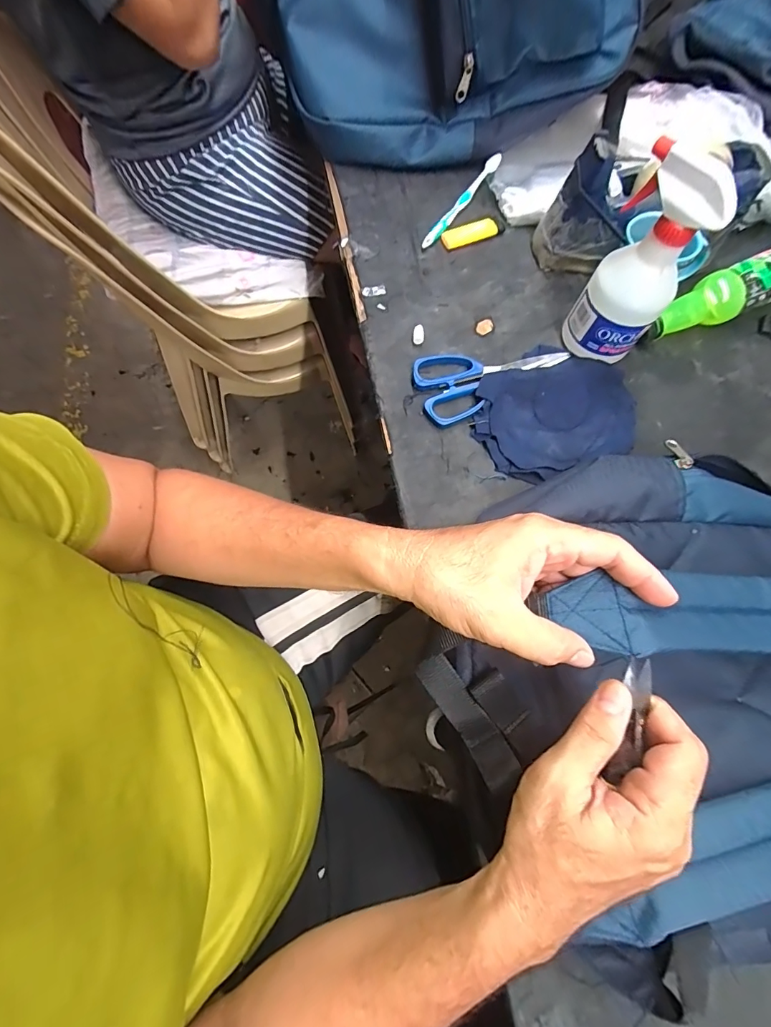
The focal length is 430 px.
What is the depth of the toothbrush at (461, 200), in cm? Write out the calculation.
Opposite edges: (501, 154), (422, 250)
True size across the view ~ 15.7 cm
Size in pixels = sqrt((501 - 422)**2 + (250 - 154)**2) = 124 px
Depth = focal length * true size / size in pixels = 430 * 15.7 / 124 = 54.4 cm
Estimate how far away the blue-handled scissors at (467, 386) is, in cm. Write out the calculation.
Opposite edges: (414, 363), (569, 359)
True size across the view ~ 17.1 cm
Size in pixels = sqrt((569 - 414)**2 + (363 - 359)**2) = 155 px
Depth = focal length * true size / size in pixels = 430 * 17.1 / 155 = 47.4 cm
